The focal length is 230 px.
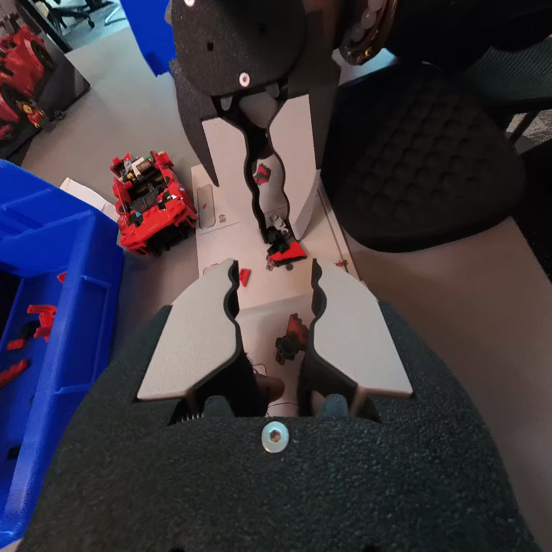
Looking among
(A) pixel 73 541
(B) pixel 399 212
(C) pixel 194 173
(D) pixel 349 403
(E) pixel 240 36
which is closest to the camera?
(A) pixel 73 541

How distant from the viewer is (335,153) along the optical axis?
0.19 m

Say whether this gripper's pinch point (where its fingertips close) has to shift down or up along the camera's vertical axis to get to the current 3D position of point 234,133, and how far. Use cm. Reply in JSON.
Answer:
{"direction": "up", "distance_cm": 8.3}

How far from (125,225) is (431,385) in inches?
9.46

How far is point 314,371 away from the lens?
0.07 metres

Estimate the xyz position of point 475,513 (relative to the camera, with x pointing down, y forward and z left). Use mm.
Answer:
(41, 40, -34)

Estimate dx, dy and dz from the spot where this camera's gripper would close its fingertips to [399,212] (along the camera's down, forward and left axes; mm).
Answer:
(-35, 17, -86)

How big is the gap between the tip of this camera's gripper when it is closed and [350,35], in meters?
0.18

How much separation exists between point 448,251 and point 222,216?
18.5 centimetres

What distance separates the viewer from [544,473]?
0.11 meters

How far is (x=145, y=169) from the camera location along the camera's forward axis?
25.0 cm

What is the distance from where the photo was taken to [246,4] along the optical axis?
11.5cm

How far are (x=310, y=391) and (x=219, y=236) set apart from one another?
0.15 meters

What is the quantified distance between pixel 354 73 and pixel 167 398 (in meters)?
0.33

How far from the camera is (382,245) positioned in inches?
6.52

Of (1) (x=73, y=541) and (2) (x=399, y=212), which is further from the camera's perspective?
(2) (x=399, y=212)

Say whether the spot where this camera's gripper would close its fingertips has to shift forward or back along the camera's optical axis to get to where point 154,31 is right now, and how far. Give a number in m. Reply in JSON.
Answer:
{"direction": "forward", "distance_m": 0.121}

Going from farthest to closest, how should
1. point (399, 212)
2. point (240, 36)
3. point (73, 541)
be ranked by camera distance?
point (399, 212) → point (240, 36) → point (73, 541)

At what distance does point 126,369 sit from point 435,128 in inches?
9.57

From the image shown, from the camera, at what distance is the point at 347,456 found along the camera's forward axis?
4.7cm

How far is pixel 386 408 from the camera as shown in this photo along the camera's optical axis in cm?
5.8

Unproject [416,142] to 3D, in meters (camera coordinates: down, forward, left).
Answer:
(-0.102, 0.177, -0.107)

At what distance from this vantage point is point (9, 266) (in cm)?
23.8

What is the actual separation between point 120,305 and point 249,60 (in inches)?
8.40

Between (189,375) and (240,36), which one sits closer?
(189,375)

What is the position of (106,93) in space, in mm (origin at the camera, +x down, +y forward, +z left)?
(-301, 383, 280)

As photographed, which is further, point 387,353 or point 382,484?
point 387,353
